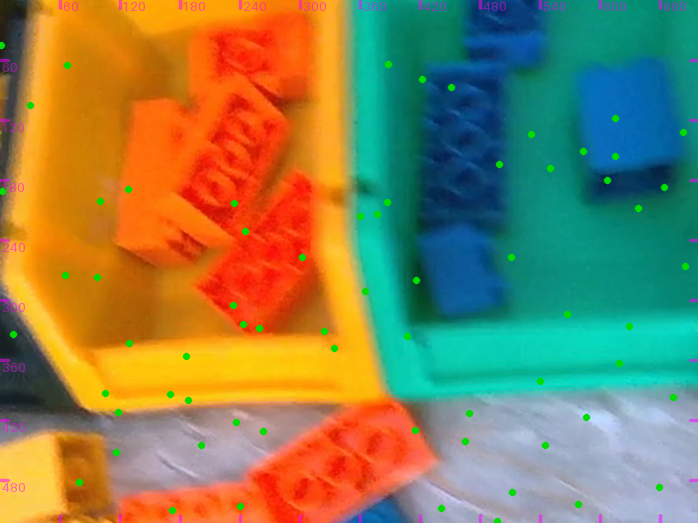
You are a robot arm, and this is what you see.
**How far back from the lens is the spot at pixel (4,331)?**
roughly 31.8 cm

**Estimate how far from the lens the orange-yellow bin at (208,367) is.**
roughly 24.1 cm

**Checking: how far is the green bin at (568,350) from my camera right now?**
roughly 20.8 cm

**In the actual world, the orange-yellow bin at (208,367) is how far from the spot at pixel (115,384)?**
roughly 3.9 cm

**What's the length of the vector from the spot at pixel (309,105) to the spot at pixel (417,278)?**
roughly 10.9 cm

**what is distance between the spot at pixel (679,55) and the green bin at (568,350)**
roughly 11.3 cm

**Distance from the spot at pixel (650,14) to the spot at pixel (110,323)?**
roughly 24.6 cm

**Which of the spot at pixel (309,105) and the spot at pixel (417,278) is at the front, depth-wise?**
the spot at pixel (417,278)

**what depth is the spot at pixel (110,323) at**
roughly 26.7 cm

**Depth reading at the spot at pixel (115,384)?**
roughly 25.1 cm

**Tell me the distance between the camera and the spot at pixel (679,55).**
roughly 23.4 cm

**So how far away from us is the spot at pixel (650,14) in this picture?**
roughly 26.7 cm

